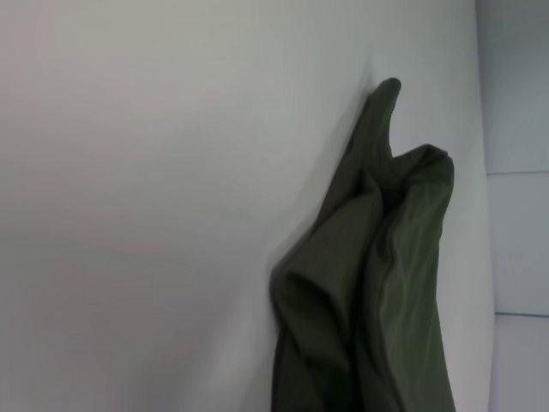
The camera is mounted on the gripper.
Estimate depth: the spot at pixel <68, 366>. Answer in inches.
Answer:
The spot at pixel <68, 366> sits about 3.9 inches away.
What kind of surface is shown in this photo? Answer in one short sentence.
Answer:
It is a plain, smooth, white or light grey surface.
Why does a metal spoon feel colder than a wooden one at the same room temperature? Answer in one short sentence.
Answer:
Metal conducts heat away from your hand faster than wood does.
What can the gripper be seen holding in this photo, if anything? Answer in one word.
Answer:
Nothing
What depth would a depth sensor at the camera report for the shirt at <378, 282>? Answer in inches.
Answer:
8.8 inches from the camera.
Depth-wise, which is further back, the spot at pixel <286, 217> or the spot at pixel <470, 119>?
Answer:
The spot at pixel <470, 119> is the farther one.
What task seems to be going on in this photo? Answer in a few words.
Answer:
Handling or folding cloth
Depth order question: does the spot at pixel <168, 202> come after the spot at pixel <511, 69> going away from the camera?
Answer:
No.
